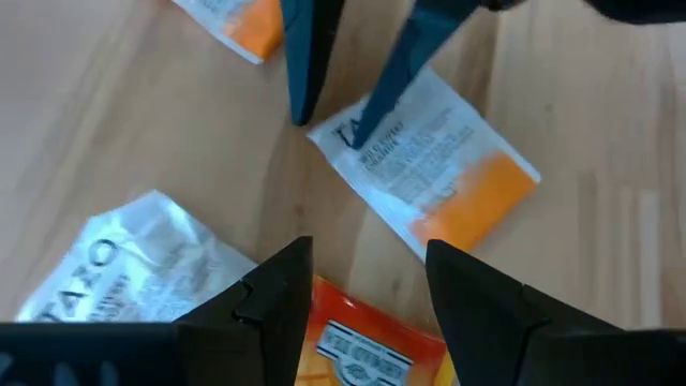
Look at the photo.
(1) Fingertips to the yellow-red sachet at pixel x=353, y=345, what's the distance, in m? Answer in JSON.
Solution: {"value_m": 0.037}
